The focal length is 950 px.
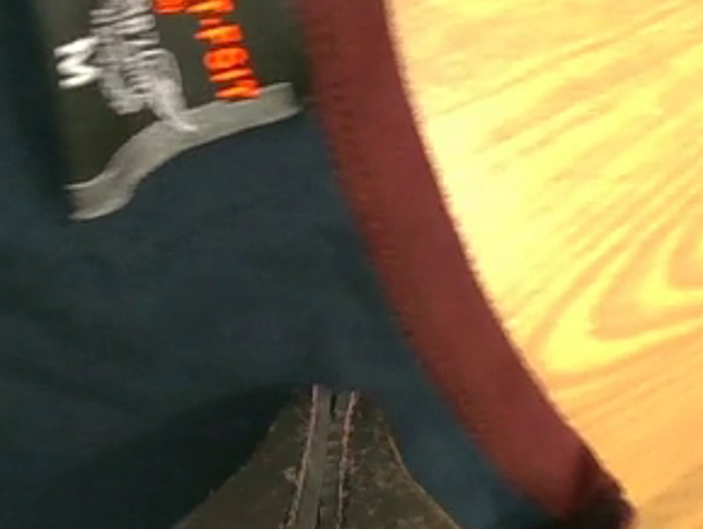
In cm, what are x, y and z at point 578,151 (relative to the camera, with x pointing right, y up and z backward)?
(4.0, 2.0, -16.8)

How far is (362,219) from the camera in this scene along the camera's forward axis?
153 mm

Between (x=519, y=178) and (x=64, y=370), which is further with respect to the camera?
(x=519, y=178)

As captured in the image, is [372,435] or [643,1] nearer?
[372,435]

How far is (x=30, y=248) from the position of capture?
133mm

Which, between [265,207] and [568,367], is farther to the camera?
[568,367]

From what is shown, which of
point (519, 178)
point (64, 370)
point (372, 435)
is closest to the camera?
point (372, 435)

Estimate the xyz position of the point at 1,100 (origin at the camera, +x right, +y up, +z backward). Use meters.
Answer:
(-0.046, 0.022, -0.127)

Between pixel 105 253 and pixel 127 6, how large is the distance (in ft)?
0.113

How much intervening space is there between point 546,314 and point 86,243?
0.083m

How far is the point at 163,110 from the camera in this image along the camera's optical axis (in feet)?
0.436

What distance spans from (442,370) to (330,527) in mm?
77

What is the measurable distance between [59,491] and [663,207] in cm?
11.8

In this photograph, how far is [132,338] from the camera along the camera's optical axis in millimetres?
141

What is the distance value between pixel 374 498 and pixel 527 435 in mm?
83

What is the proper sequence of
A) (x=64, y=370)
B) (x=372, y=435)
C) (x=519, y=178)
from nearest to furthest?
(x=372, y=435) < (x=64, y=370) < (x=519, y=178)

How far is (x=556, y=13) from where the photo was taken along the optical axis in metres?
0.160

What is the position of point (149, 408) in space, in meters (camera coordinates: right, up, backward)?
(-0.031, -0.022, -0.145)

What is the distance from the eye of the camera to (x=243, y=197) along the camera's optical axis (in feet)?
0.476

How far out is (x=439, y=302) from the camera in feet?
0.531

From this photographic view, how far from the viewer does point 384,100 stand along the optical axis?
150 mm

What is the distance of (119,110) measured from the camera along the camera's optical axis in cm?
13.0

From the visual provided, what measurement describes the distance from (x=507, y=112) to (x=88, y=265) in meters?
0.073
